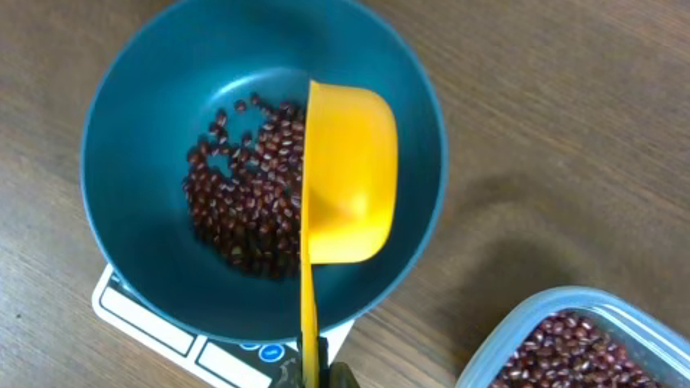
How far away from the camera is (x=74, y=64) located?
32.5cm

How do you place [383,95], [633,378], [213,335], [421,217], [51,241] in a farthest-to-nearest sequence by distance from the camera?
[51,241], [633,378], [383,95], [421,217], [213,335]

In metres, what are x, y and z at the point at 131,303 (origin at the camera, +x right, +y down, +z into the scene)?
(-0.135, 0.069, 0.287)

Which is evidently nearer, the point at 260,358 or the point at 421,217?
the point at 421,217

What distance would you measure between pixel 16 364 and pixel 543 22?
0.427 meters

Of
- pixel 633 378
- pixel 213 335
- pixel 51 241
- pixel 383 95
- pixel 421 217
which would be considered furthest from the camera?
pixel 51 241

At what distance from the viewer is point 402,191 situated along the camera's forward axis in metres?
0.249

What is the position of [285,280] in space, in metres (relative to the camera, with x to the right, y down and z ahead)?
(-0.034, 0.049, 0.264)

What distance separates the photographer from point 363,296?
0.215m

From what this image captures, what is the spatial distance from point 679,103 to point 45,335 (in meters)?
0.453

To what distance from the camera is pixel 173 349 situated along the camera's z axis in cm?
28.5

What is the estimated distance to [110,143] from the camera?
22.7 cm

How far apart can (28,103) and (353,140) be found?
0.987 feet

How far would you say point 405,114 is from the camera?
0.238 metres

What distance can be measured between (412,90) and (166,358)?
0.230m

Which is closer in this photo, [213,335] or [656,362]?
[213,335]

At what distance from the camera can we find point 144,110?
24.4cm

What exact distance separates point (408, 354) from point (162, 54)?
0.229m

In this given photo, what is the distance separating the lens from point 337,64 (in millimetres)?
260

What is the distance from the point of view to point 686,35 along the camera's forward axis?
0.330 meters

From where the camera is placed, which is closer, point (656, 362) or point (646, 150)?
point (656, 362)

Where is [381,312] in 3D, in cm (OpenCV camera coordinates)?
(2.3, 7.7, 30.3)

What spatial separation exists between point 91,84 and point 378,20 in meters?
0.220
